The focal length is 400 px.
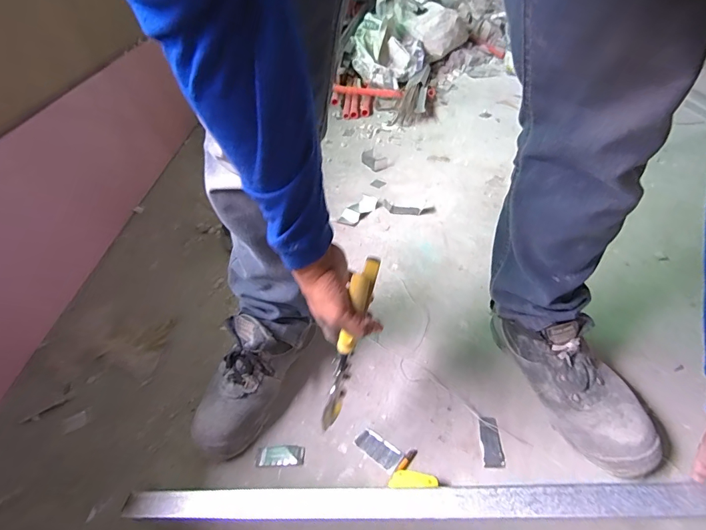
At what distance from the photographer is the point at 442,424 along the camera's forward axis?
60.7 cm

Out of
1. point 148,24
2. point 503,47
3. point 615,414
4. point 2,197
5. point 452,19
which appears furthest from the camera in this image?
point 503,47

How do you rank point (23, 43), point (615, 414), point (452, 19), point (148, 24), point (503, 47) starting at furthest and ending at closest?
point (503, 47) > point (452, 19) > point (23, 43) > point (615, 414) > point (148, 24)

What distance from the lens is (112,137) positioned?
1.046m

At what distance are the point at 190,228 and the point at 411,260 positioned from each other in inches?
22.11

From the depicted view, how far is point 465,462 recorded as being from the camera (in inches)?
22.22

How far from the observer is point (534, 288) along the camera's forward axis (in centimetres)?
53.5

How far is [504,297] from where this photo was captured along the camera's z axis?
1.948 feet

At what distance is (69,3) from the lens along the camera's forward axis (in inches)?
39.84

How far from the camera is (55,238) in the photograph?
3.009ft

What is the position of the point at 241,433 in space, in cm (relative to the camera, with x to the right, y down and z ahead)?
(-16.1, 24.3, 58.1)

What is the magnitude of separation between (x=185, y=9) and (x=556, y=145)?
34.8cm

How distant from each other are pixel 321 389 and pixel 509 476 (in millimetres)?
298

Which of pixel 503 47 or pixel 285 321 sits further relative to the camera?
pixel 503 47

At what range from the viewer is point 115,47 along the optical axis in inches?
45.24

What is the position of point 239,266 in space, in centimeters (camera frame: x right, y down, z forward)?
(-16.6, 0.2, 58.7)

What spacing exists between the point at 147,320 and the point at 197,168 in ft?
1.859

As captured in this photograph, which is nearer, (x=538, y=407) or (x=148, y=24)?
(x=148, y=24)

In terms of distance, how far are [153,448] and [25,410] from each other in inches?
9.80

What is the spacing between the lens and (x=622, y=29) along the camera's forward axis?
32.0cm

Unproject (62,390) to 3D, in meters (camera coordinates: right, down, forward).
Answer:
(-0.499, 0.216, 0.692)

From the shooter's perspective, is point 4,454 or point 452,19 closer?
point 4,454

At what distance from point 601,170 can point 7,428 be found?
0.902 metres
